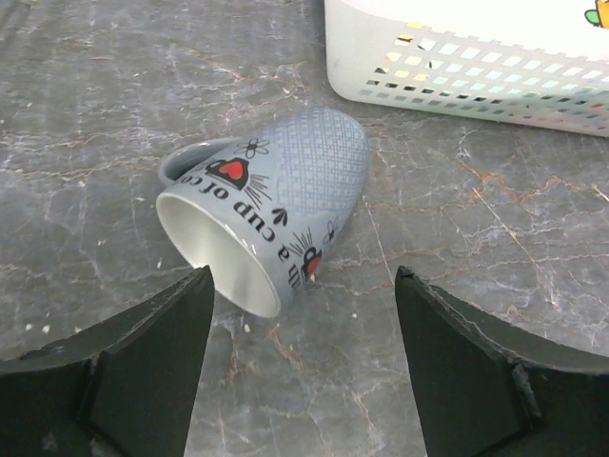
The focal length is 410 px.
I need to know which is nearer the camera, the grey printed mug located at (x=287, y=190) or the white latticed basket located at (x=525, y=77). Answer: The grey printed mug, by the look of it.
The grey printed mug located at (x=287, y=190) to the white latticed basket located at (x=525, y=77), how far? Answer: 135 mm or so.
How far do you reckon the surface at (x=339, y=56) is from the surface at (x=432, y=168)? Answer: It's about 89 mm.
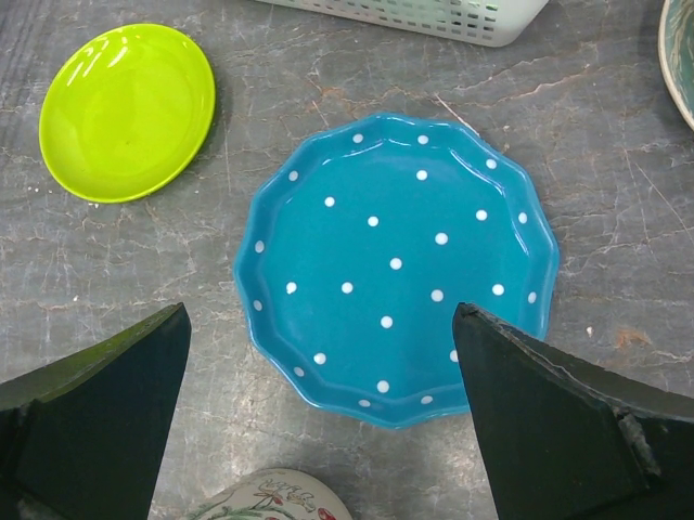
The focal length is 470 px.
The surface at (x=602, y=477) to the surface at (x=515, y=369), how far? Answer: 32 mm or so.
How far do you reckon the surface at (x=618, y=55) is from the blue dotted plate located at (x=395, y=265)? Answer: It's about 208 mm.
